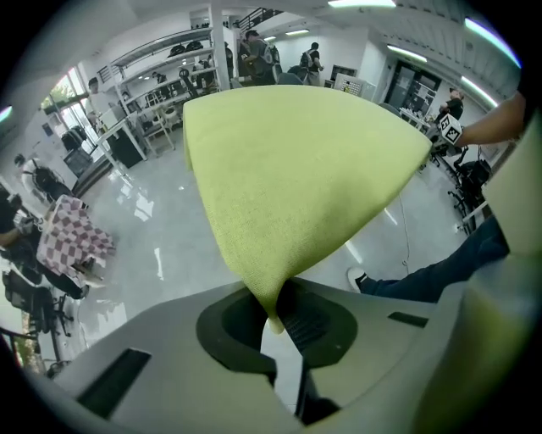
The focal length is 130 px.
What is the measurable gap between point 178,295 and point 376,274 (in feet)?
6.05

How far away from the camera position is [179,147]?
2.04 m

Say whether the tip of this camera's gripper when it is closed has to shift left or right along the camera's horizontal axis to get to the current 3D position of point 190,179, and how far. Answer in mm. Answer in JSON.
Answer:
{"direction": "left", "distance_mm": 1138}

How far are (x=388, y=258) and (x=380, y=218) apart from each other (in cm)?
48.2

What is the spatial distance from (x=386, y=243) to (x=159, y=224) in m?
2.58

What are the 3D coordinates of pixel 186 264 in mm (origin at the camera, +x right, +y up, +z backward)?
(-812, -479, -1043)

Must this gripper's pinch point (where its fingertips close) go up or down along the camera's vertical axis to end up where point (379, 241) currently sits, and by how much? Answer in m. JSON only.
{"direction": "down", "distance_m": 0.236}

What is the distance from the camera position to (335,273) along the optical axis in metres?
0.99

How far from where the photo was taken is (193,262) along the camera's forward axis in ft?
3.47

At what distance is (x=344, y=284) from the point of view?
0.94 meters

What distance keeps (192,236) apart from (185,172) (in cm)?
107.4

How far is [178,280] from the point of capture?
3.163 feet

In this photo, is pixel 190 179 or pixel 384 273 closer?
pixel 384 273

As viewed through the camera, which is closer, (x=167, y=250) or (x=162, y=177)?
(x=167, y=250)

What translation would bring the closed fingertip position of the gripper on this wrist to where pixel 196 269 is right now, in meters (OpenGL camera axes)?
(-0.710, -0.450, -0.921)

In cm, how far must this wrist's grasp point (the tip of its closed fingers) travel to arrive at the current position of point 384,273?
147.8

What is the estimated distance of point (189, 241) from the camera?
1.16 meters

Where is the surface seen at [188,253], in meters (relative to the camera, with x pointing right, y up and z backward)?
(-0.818, -0.385, -1.096)

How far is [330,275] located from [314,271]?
14.7 centimetres

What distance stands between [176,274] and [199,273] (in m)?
0.25

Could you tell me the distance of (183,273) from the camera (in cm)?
100.1

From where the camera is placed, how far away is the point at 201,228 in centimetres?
123.0

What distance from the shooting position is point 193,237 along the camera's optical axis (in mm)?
1179

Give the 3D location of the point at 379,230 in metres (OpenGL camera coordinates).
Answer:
(1.202, -0.179, -1.203)
